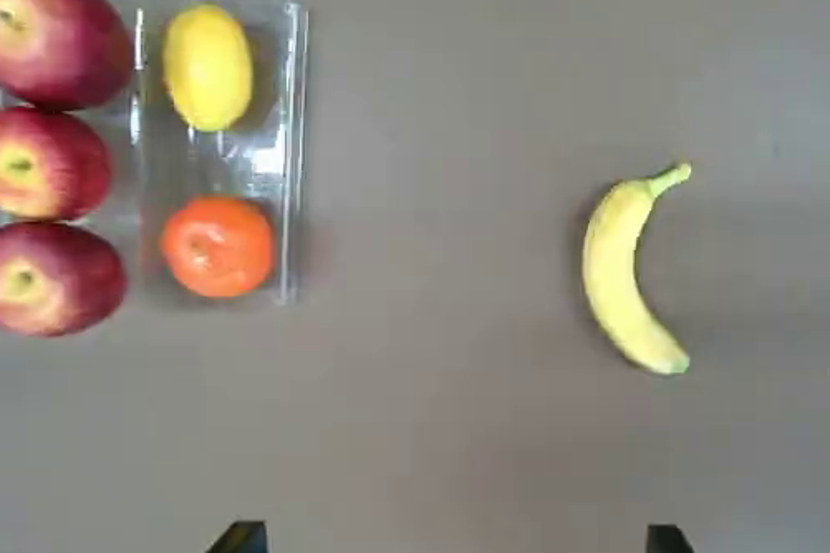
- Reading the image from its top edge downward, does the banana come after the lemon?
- yes
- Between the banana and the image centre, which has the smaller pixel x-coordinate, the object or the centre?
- the centre
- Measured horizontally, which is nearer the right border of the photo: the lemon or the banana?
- the banana
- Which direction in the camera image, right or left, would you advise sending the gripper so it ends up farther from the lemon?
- right
